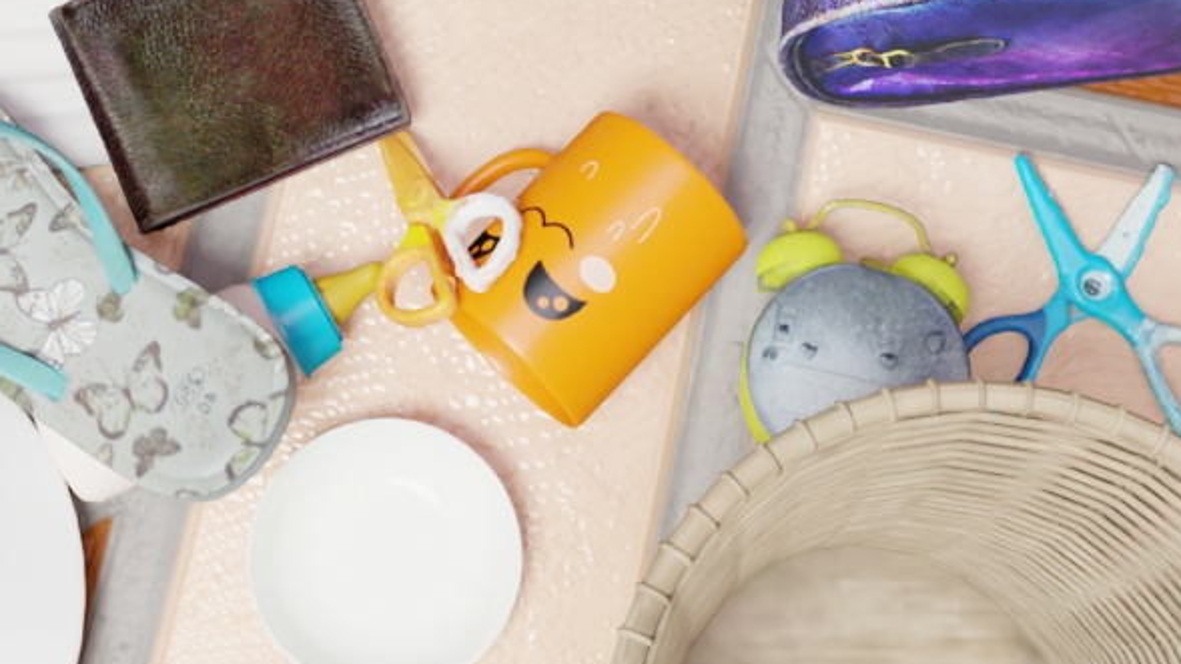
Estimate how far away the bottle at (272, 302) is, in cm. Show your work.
Edges: (57, 467), (382, 260)
True size ≈ 14.9 cm
Apparent size = √((382 - 57)² + (467 - 260)²) = 385 px
Focal length ≈ 1840 px
Distance = focal length × true size / apparent size = 1840 × 14.9 / 385 = 71.2 cm
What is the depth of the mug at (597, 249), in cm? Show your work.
Edges: (671, 145), (476, 351)
True size ≈ 11.0 cm
Apparent size = √((671 - 476)² + (351 - 145)²) = 284 px
Distance = focal length × true size / apparent size = 1840 × 11.0 / 284 = 71.3 cm
